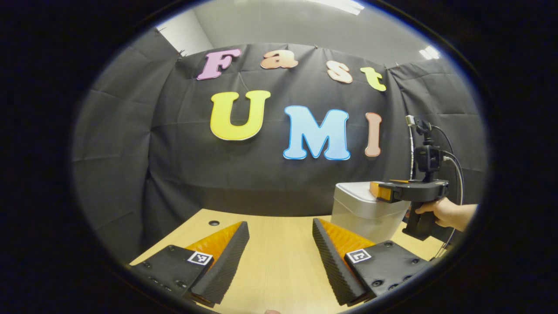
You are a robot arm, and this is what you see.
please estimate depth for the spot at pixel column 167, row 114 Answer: 27.7 inches
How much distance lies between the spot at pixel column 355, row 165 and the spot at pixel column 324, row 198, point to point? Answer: 12.2 inches
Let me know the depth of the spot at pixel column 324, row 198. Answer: 30.8 inches
